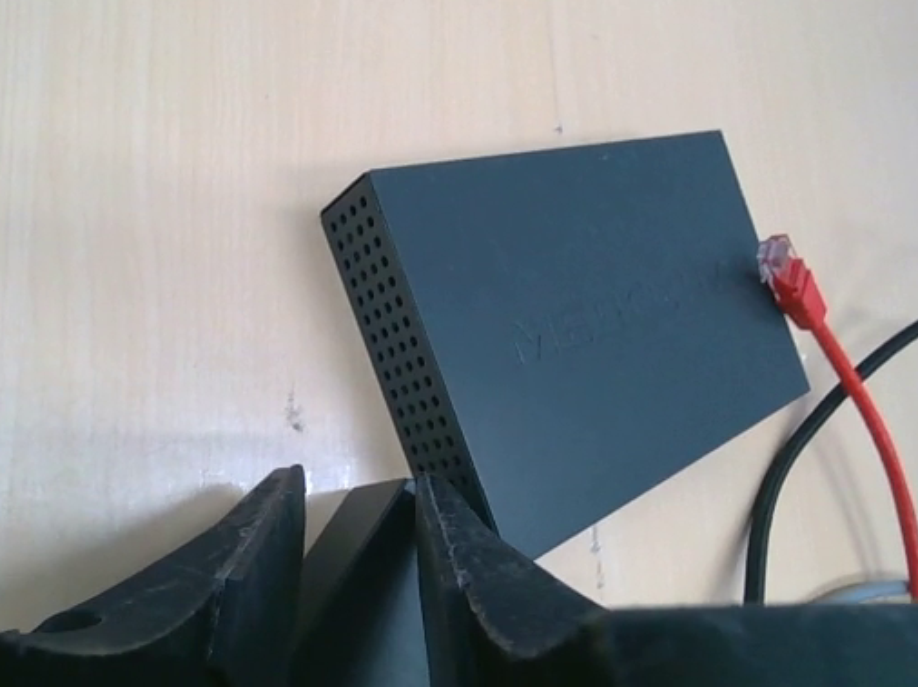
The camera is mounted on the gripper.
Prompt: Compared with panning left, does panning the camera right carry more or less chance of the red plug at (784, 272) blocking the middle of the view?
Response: More

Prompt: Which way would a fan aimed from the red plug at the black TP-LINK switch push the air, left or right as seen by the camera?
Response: Left

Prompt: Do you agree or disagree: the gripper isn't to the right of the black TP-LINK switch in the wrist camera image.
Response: Agree

